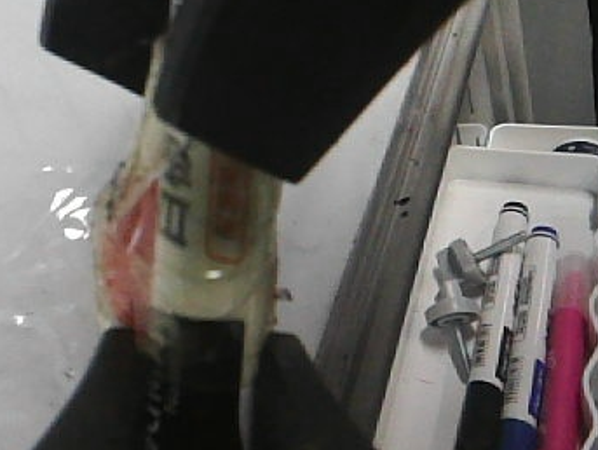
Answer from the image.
Could you figure out which of the point at column 459, row 395 and the point at column 243, row 409 is farther away?
=> point at column 459, row 395
Could you estimate how far the point at column 204, row 370 is from the camera, in m? Just the number.
=> 0.107
Is it the point at column 224, row 299 or the point at column 518, row 375 that's farther from the camera?
=> point at column 518, row 375
I want to know how far the point at column 115, row 412 is from the camera. Measure in m. Just the number.
=> 0.090
How long would a straight line from the point at column 204, row 370 to the point at column 224, row 299 be, in m? Just the number.
=> 0.009
Distance, the point at column 243, row 409 to the point at column 483, row 405, in m? Just the number.
=> 0.307
